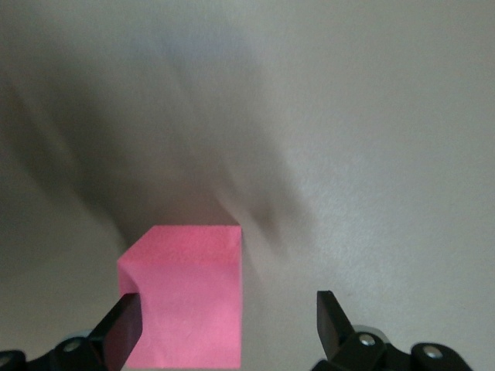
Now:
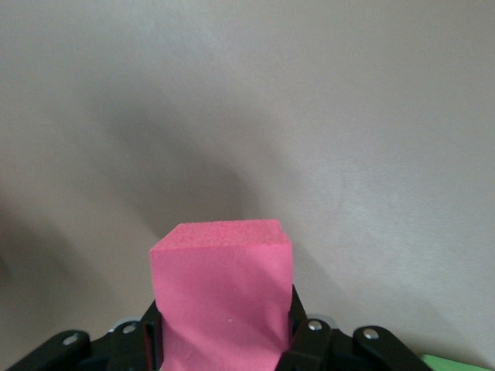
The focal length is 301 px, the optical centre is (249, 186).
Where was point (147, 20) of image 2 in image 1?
[288, 10]
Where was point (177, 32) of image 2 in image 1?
[321, 39]
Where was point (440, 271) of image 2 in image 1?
out of view
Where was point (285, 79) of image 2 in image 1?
[428, 136]
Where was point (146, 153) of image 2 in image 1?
[238, 175]
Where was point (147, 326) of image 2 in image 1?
on the gripper
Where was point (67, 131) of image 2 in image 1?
[142, 118]
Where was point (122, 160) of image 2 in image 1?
[205, 174]
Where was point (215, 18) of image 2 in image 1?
[373, 38]
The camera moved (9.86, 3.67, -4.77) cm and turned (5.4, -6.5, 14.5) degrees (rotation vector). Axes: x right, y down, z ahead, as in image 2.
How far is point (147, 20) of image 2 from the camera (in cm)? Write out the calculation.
In image 1: (288, 10)
Lens distortion: small
Corrected for the turn = (288, 10) rotated by (-5.4, 6.5, -14.5) degrees = (280, 36)
Shift in x = 280 - 147 = 133 px
Pixels from centre = 280 - 249 = 31 px
Depth = (focal length × move right - pixels from centre × move ahead) / shift = (301 × 9.86 - 31 × (-4.77)) / 133 = (2967.86 - (-147.87)) / 133 = 3115.73 / 133 = 23.4 cm
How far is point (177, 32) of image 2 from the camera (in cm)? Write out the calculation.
In image 1: (321, 39)
Lens distortion: small
Corrected for the turn = (321, 39) rotated by (-5.4, 6.5, -14.5) degrees = (318, 52)
Shift in x = 318 - 177 = 141 px
Pixels from centre = 318 - 249 = 69 px
Depth = (focal length × move right - pixels from centre × move ahead) / shift = (301 × 9.86 - 69 × (-4.77)) / 141 = (2967.86 - (-329.13)) / 141 = 3296.99 / 141 = 23.4 cm
